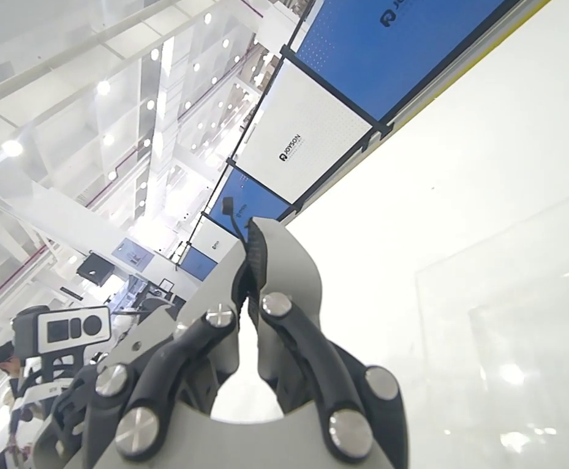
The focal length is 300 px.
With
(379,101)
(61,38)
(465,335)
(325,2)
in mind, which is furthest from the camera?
(61,38)

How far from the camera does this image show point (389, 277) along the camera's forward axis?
11.35 inches

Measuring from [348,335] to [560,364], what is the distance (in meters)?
0.163

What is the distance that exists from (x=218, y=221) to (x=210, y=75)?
18.541 ft

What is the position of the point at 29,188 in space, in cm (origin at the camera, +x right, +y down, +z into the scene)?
(-426.9, -77.5, 415.7)

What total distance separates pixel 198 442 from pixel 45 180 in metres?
7.101

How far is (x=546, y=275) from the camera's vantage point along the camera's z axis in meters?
0.173

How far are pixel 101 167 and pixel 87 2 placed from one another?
3.112 meters

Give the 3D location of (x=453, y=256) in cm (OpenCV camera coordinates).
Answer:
(13.4, 1.8, 23.7)

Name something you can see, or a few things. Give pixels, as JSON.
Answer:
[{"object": "zip tie", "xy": [228, 207]}]

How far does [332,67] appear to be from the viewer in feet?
6.774

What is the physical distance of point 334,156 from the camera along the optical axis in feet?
8.378

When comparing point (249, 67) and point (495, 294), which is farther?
point (249, 67)

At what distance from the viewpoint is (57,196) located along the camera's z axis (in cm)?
421.6

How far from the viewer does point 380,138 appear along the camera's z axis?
2277mm

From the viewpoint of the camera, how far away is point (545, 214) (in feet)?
0.647

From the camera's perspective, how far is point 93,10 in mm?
4771

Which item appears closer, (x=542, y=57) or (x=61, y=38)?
(x=542, y=57)
